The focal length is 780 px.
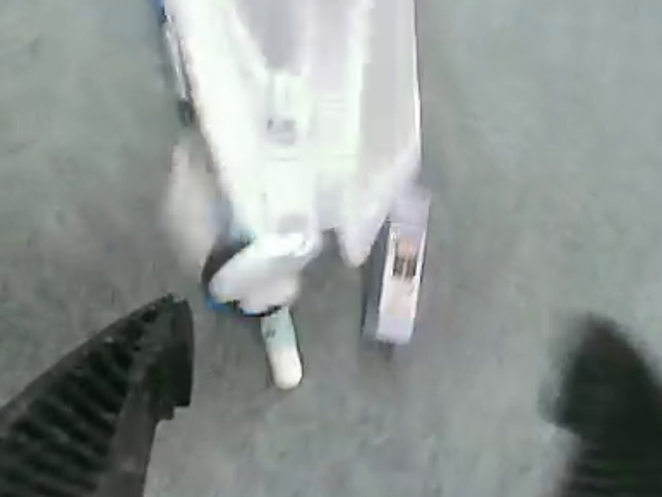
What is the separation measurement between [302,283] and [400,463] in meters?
0.084

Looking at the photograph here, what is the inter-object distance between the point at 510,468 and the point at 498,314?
0.064 m

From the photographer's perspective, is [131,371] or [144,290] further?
[144,290]

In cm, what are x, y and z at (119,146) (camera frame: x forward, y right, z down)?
(29.0, -8.1, -3.9)

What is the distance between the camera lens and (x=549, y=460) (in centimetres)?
34.7

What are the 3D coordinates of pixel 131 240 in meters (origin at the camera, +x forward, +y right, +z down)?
(0.290, -0.076, -0.003)

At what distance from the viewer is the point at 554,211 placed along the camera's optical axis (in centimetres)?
35.3

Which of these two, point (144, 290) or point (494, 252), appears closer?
point (144, 290)

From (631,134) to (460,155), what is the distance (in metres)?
0.087

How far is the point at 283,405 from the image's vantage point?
30.9cm

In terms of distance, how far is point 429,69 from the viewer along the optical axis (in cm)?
33.5

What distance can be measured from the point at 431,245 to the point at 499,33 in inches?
3.91

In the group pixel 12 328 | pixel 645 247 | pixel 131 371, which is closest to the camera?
pixel 131 371

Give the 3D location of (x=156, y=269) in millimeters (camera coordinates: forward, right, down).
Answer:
(293, -67, 8)

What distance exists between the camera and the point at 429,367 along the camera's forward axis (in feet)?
1.083

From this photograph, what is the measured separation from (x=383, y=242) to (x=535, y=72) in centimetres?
10.7

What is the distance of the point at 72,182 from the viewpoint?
11.17 inches

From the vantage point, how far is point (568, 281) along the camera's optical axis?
354mm

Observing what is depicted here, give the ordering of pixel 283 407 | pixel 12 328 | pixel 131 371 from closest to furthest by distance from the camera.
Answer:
pixel 131 371 < pixel 12 328 < pixel 283 407

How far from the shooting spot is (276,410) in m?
0.308

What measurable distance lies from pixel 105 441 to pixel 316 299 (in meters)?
0.218

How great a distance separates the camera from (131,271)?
0.290 m

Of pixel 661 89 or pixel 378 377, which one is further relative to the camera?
pixel 661 89
